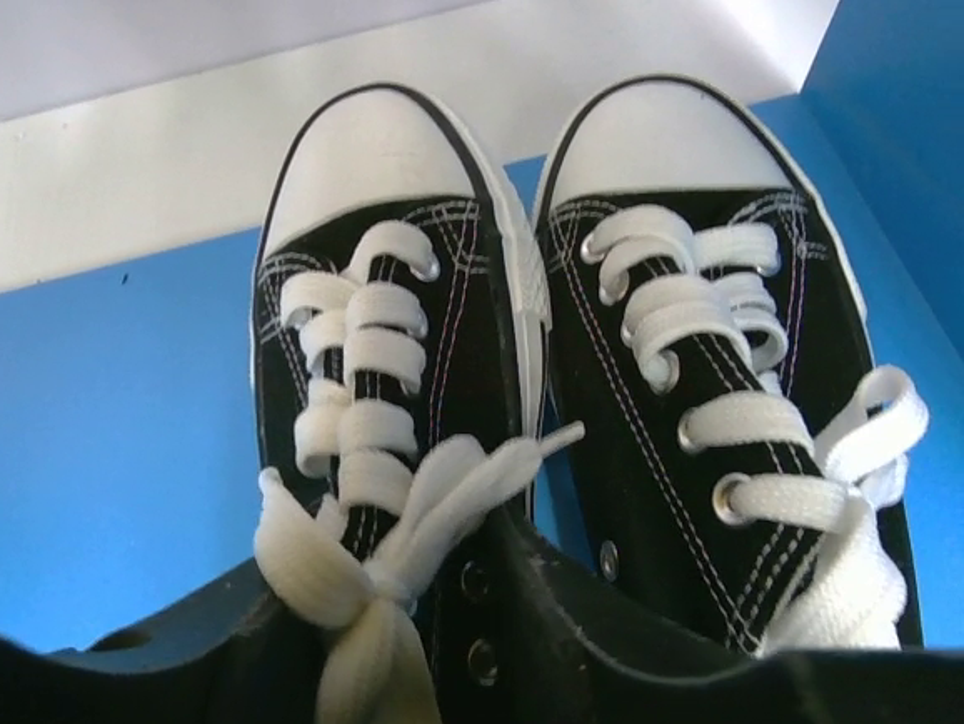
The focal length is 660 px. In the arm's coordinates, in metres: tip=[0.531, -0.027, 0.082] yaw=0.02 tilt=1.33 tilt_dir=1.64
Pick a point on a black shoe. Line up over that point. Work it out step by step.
Black shoe: pixel (717, 524)
Spot straight below the gripper: (414, 494)
Error right in the image: about 0.061 m
Error up in the image: about -0.014 m
Image right, in the arm's axes = (cos(yaw), sin(yaw)) = (cos(0.02), sin(0.02)) = (1.000, 0.020)
Image up, in the arm's axes = (-sin(yaw), cos(yaw)) = (-0.020, 1.000)
Move = error right * image right + error up * image up = 0.061 * (1.000, 0.020) + (-0.014) * (-0.020, 1.000) = (0.061, -0.013) m
Target = tip + move = (0.531, -0.027) + (0.061, -0.013) = (0.592, -0.040) m
Distance to move = sqrt(0.061^2 + (-0.013)^2) = 0.062 m
Lined up already (within 0.02 m)? 0.062 >= 0.02, so no
